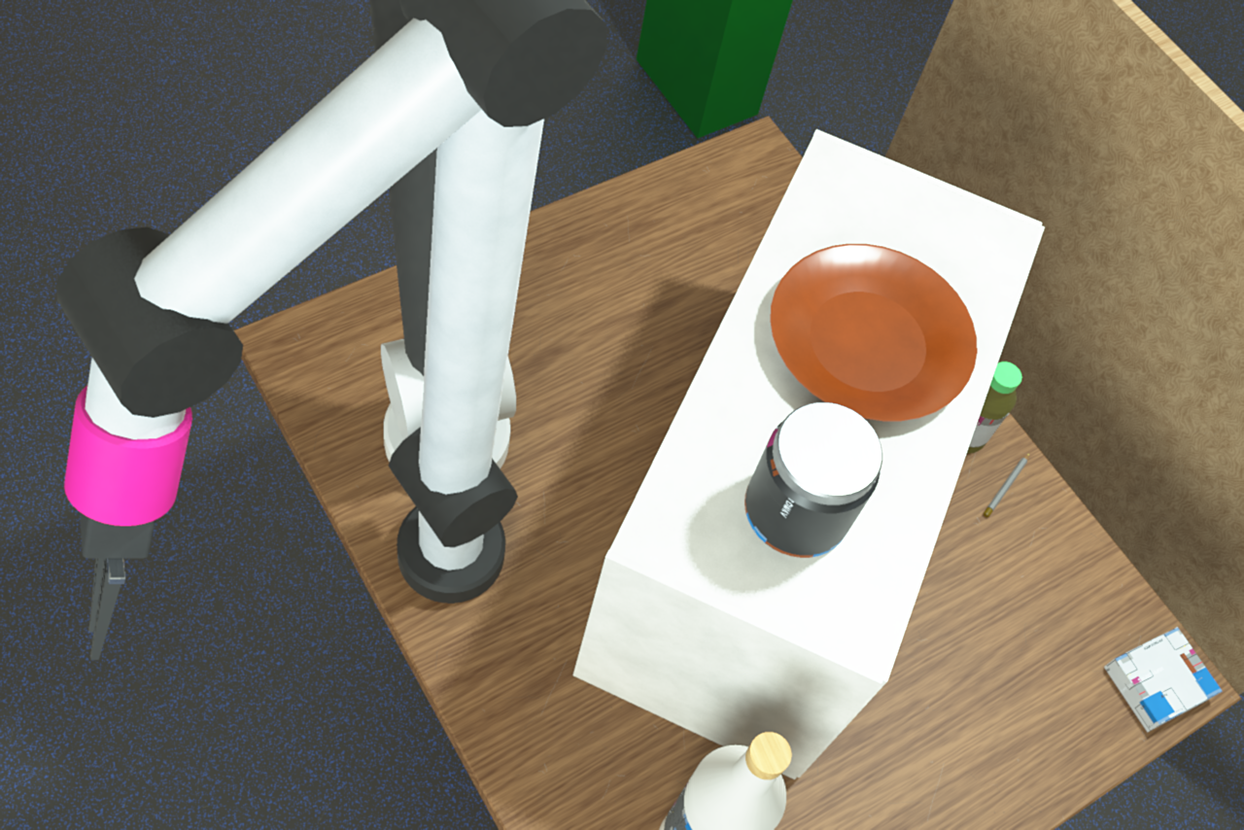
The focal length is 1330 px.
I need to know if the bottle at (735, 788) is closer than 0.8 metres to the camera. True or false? false
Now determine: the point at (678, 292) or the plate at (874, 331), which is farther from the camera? Depth comparison of the point at (678, 292) and the plate at (874, 331): the farther is the point at (678, 292).
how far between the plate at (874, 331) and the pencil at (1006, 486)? The direct distance between the plate at (874, 331) and the pencil at (1006, 486) works out to 0.36 metres.
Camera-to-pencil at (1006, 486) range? In this image, the depth of the pencil at (1006, 486) is roughly 1.43 metres.
